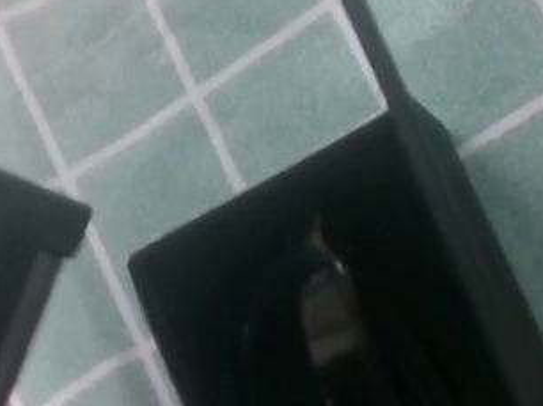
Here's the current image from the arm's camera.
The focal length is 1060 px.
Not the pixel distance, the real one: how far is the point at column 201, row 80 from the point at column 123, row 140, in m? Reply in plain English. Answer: Roughly 0.026 m.
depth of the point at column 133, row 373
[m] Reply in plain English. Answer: It's roughly 0.256 m from the lens.
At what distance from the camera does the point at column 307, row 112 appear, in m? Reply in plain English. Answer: Looks like 0.248 m.
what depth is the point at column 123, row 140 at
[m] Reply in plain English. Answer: Roughly 0.270 m.
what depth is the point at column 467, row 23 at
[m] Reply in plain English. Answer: It's roughly 0.235 m from the lens.
